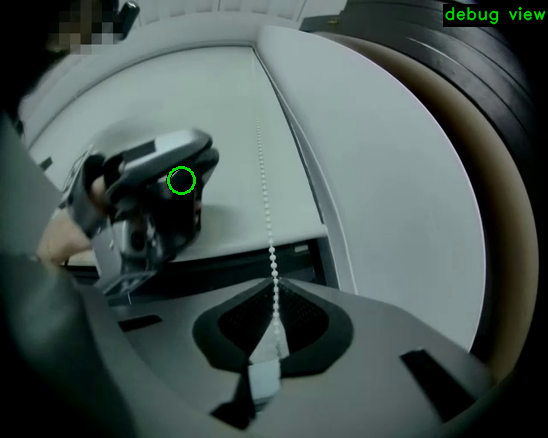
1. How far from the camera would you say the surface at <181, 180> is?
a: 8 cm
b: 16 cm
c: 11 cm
c
